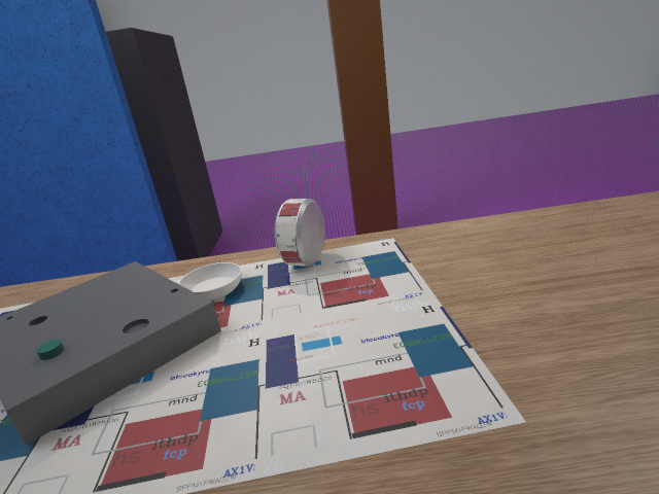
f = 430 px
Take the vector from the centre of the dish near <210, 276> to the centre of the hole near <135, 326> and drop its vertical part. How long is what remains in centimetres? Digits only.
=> 13
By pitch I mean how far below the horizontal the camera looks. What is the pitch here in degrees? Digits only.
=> 23
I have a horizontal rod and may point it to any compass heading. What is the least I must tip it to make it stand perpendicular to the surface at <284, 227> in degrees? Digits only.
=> 30
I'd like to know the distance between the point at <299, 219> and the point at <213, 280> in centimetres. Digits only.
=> 14
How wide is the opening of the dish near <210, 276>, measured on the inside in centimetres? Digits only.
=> 7
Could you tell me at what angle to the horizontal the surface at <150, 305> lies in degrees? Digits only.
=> 0
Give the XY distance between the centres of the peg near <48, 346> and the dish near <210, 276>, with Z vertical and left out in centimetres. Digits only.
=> 18
